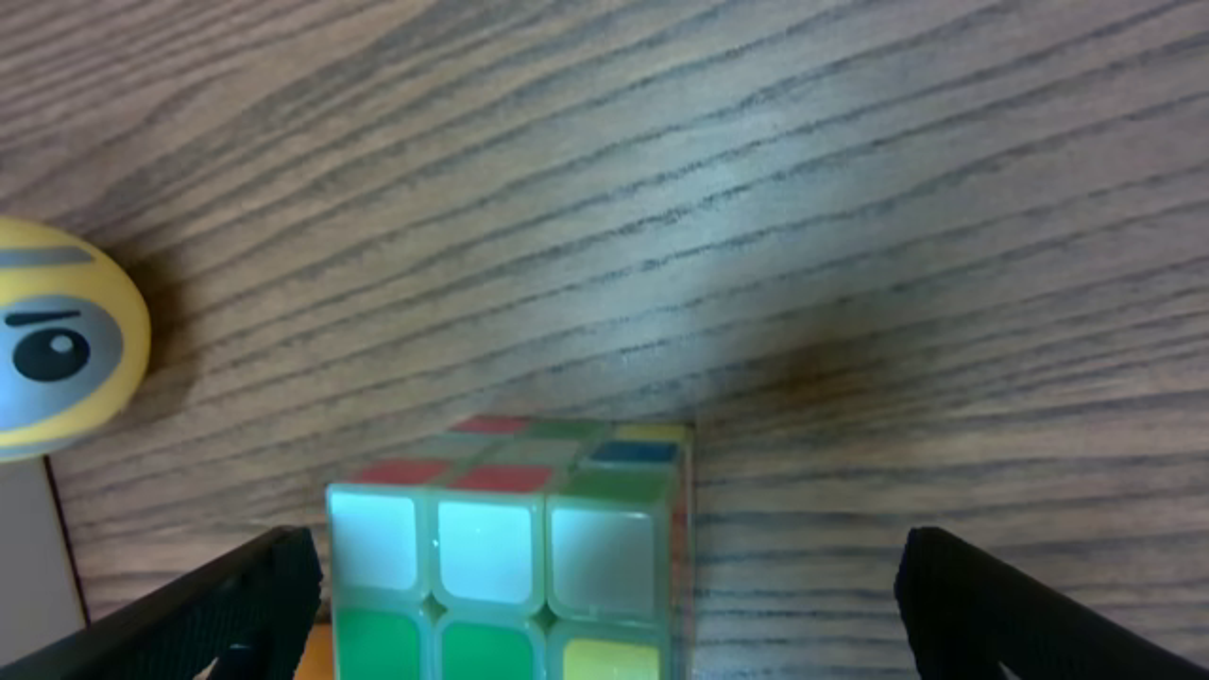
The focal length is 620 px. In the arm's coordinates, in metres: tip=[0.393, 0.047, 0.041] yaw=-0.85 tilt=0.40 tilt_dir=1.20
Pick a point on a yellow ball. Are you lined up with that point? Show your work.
Yellow ball: pixel (72, 308)
Going straight down, the gripper lands at: (597, 562)
Offset right in the image ≈ -0.124 m
Offset up in the image ≈ 0.037 m
Image right, in the arm's axes = (cos(yaw), sin(yaw)) = (cos(-0.85), sin(-0.85)) = (0.660, -0.751)
Image up, in the arm's axes = (-sin(yaw), cos(yaw)) = (0.751, 0.660)
Move = offset right · image right + offset up · image up = -0.124 · (0.660, -0.751) + 0.037 · (0.751, 0.660) = (-0.054, 0.118) m
Goal = tip + move = (0.393, 0.047) + (-0.054, 0.118) = (0.339, 0.165) m
Distance to move = √((-0.054)² + 0.118²) = 0.130 m
Lined up (within 0.02 m)? 0.130 ≥ 0.02, so no
